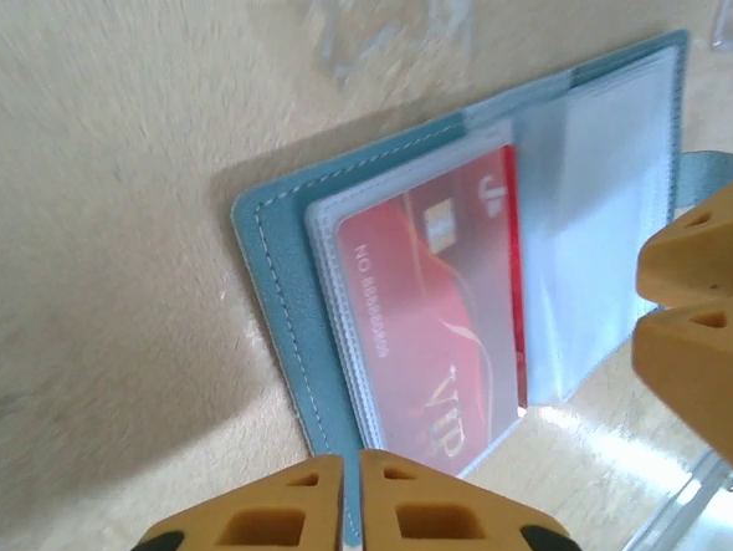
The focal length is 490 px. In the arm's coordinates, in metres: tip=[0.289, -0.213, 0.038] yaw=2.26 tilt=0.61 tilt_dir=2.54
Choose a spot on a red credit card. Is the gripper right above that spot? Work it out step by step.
Red credit card: at (430, 255)
Where the gripper would land: (296, 423)
Offset right in the image: about 0.031 m
Offset up in the image: about 0.036 m
Image right, in the arm's axes = (cos(yaw), sin(yaw)) = (cos(2.26), sin(2.26)) = (-0.636, 0.772)
Image up, in the arm's axes = (-sin(yaw), cos(yaw)) = (-0.772, -0.636)
Move = offset right * image right + offset up * image up = 0.031 * (-0.636, 0.772) + 0.036 * (-0.772, -0.636) = (-0.048, 0.001) m
Goal = tip + move = (0.289, -0.213) + (-0.048, 0.001) = (0.241, -0.212) m
Length of the move = sqrt((-0.048)^2 + 0.001^2) = 0.048 m
Lined up (within 0.02 m)? 0.048 >= 0.02, so no
